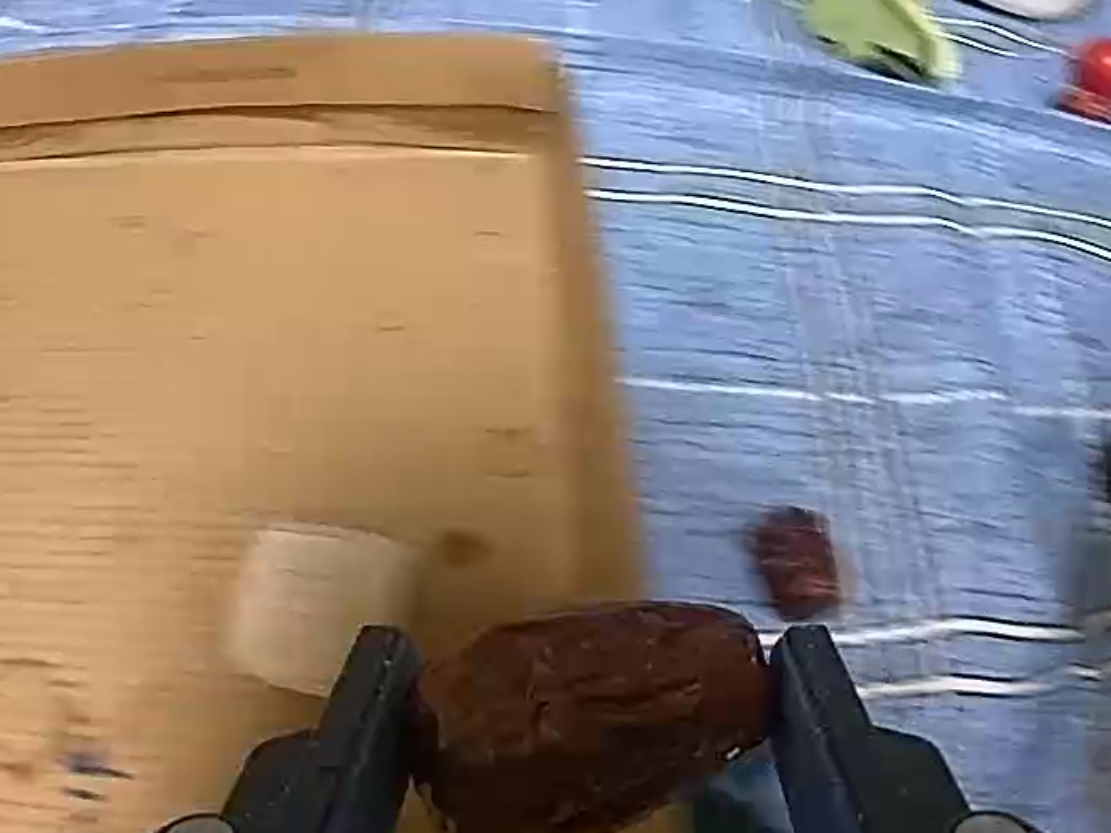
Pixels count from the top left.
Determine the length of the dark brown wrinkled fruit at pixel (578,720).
Approximately 3.9 centimeters.
